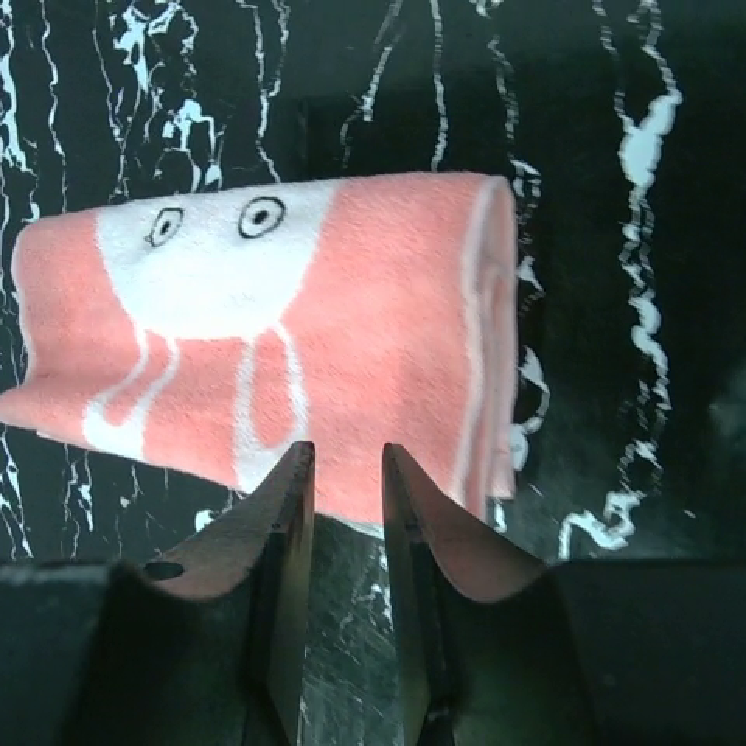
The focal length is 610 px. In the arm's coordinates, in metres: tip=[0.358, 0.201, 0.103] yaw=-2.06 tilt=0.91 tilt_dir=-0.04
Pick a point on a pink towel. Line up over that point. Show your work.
Pink towel: at (204, 330)
Where the gripper would land: (434, 426)
Offset right in the image ~ -0.102 m
Offset up in the image ~ 0.033 m
Image right, in the arm's axes = (cos(yaw), sin(yaw)) = (cos(-2.06), sin(-2.06)) = (-0.470, -0.883)
Image up, in the arm's axes = (-sin(yaw), cos(yaw)) = (0.883, -0.470)
Move = offset right * image right + offset up * image up = -0.102 * (-0.470, -0.883) + 0.033 * (0.883, -0.470) = (0.077, 0.075) m
Target = tip + move = (0.358, 0.201) + (0.077, 0.075) = (0.435, 0.276) m
Distance to move = sqrt(0.077**2 + 0.075**2) = 0.107 m
Already lined up (within 0.02 m)? 0.107 >= 0.02, so no
